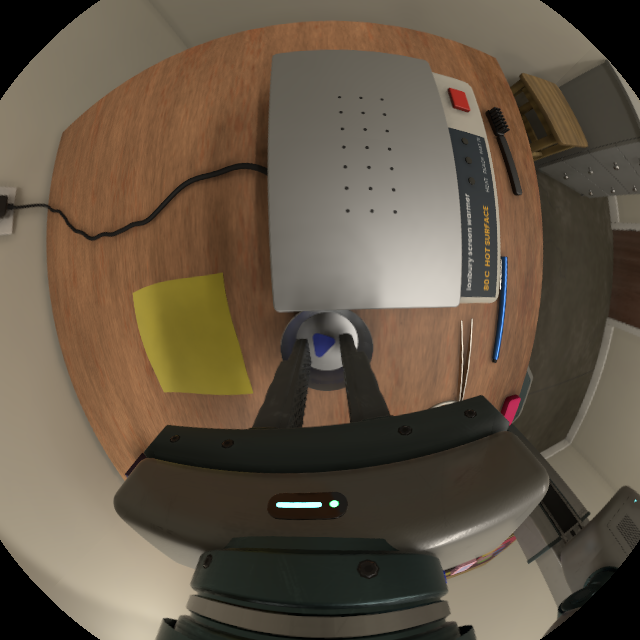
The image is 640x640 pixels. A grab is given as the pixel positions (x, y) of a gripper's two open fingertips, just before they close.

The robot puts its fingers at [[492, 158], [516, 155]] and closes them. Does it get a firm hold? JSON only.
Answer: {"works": true}

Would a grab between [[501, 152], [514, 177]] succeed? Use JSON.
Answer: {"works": false, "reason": "too_narrow"}

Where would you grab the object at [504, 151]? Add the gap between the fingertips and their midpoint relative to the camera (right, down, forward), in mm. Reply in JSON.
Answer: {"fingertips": [[482, 132], [513, 133]], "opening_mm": 58, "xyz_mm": [204, -213, 148]}

